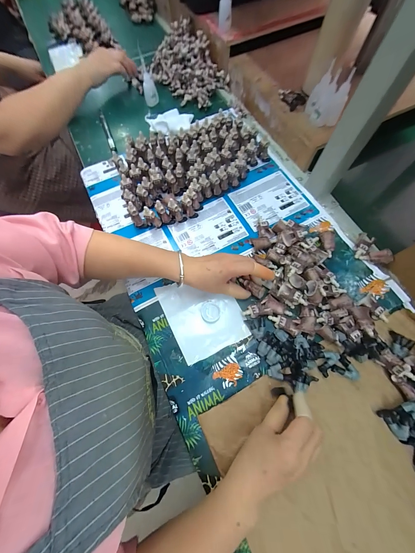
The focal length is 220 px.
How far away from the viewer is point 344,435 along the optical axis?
1.009 feet

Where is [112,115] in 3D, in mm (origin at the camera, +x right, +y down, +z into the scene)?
(-251, -427, 574)

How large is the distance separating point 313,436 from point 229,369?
134 millimetres

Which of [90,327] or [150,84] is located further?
[150,84]

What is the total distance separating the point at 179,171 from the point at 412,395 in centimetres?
53.2

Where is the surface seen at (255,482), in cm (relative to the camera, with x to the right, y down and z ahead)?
(5.4, 23.4, 24.7)

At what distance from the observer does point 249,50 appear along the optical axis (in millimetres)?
536

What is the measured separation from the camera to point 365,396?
0.32 meters

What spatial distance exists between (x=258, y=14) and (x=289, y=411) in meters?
0.88

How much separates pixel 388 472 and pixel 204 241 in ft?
1.45

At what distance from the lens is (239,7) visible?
562 millimetres

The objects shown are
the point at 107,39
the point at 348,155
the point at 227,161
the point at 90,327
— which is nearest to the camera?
the point at 90,327

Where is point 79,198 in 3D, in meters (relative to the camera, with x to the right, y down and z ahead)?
(-0.449, -0.275, 0.763)

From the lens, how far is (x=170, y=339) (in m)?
0.36

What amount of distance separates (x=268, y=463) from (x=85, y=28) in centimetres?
121.5

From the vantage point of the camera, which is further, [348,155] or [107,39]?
[107,39]

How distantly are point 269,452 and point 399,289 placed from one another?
32.9 centimetres

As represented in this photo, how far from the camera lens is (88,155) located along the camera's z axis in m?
0.53

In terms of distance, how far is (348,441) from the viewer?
306mm

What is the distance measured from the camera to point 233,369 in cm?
34.7

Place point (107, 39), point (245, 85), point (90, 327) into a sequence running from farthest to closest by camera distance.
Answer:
point (107, 39) > point (245, 85) > point (90, 327)

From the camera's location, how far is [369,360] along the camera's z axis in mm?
343
